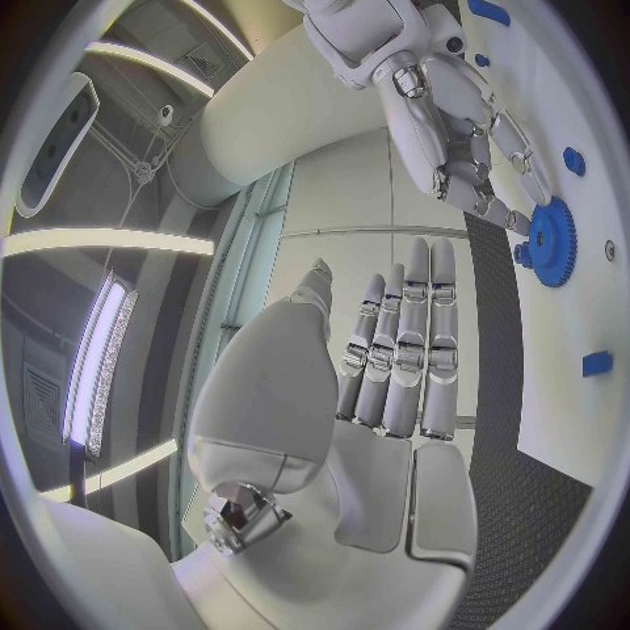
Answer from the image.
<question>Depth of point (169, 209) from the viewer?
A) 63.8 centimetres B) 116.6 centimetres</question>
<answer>B</answer>
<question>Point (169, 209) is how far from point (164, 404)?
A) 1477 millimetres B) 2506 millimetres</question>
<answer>A</answer>
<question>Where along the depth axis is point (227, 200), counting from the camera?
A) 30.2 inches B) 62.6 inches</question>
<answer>B</answer>
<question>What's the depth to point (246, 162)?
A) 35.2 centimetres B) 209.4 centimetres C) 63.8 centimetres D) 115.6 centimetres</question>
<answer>D</answer>
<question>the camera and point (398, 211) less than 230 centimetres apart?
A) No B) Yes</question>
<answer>B</answer>
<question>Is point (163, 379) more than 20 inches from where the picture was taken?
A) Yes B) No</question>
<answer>A</answer>
